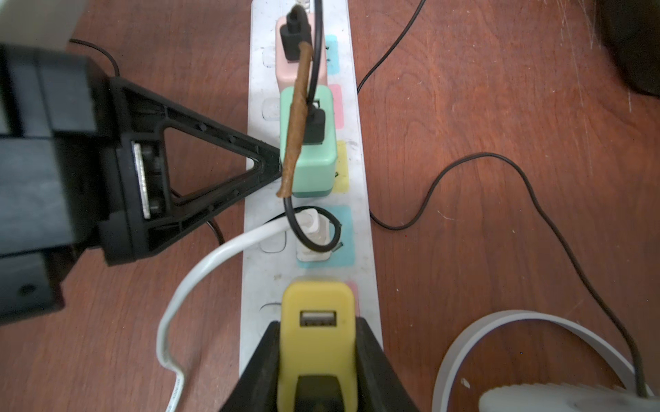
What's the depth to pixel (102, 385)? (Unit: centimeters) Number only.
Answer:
14.3
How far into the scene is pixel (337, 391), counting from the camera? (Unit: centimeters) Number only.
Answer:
6.5
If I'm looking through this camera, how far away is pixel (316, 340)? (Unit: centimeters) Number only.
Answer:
7.5
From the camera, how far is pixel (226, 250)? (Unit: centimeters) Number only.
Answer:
11.2
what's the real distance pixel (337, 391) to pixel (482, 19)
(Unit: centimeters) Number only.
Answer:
29.9
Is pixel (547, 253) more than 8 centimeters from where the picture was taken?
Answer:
yes
